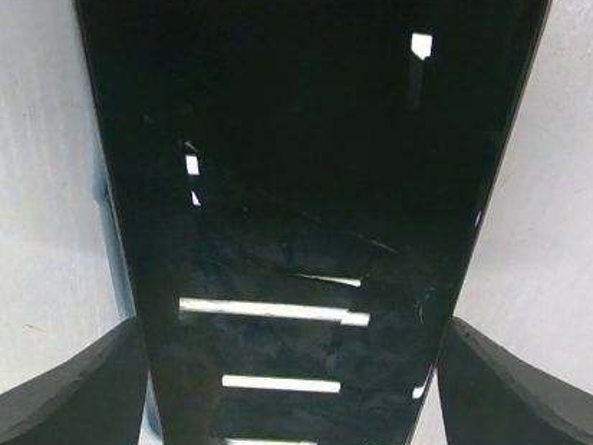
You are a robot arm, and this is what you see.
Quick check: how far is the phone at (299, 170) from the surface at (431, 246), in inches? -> Roughly 1.3 in.
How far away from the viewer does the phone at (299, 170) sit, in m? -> Roughly 0.104 m.
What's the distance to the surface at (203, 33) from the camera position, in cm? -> Roughly 9.1 cm.
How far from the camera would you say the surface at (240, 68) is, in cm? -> Roughly 9.4 cm.
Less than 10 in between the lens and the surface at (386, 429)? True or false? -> True.
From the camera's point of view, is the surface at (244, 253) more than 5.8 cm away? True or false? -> True.
